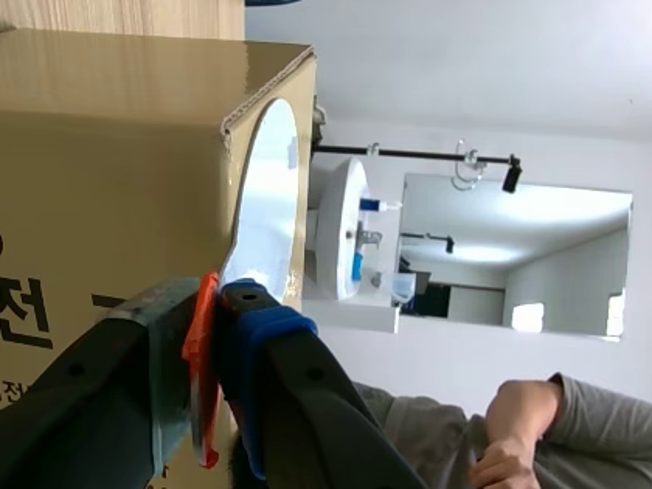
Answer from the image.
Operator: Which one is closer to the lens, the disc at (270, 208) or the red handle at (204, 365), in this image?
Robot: the red handle
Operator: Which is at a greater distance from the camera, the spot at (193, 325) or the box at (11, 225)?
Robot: the box at (11, 225)
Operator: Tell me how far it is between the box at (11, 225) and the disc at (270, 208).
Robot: ~60 mm
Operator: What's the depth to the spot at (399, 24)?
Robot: ~1771 mm
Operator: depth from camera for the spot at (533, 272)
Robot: ~2586 mm
